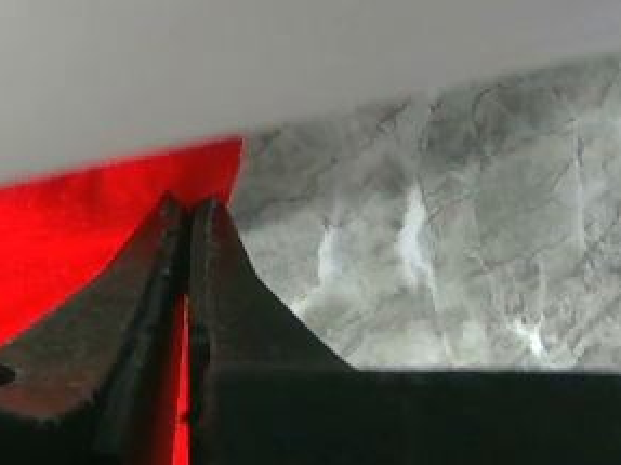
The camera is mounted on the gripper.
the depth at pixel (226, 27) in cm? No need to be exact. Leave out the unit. 13
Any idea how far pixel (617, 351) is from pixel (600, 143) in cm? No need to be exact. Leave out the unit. 5
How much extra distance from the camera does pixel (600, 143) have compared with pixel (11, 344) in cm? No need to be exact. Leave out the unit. 7
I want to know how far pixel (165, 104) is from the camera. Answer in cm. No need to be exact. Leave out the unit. 14
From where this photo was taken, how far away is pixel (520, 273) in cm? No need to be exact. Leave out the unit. 16
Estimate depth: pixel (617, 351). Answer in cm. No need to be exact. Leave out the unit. 18
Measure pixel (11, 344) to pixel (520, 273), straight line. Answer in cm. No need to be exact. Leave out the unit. 11
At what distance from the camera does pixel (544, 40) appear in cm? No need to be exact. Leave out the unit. 14
